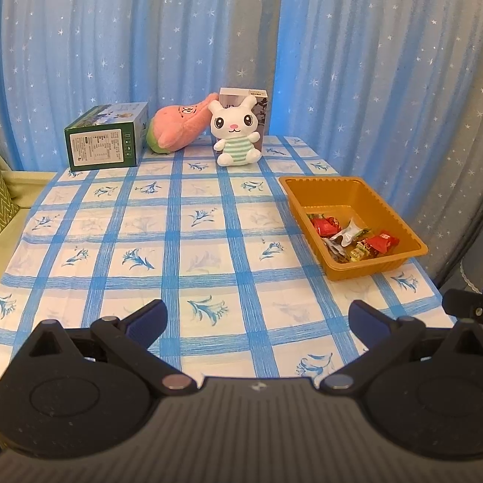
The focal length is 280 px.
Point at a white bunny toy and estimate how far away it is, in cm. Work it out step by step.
Position in the image: (233, 126)
Endpoints: (212, 134), (256, 129)
Size in the image = √((256 - 212)² + (134 - 129)²) = 44 px
Actual size ≈ 11.3 cm
Depth = focal length × actual size / size in the image = 280 × 11.3 / 44 = 71.9 cm
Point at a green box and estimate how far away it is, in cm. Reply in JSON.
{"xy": [108, 136], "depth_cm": 59.9}
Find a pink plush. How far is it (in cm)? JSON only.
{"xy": [176, 126], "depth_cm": 69.0}
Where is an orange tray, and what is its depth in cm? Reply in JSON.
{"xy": [343, 198], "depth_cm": 62.1}
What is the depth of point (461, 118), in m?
0.88
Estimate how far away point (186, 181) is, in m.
0.63
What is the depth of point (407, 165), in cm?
103.5
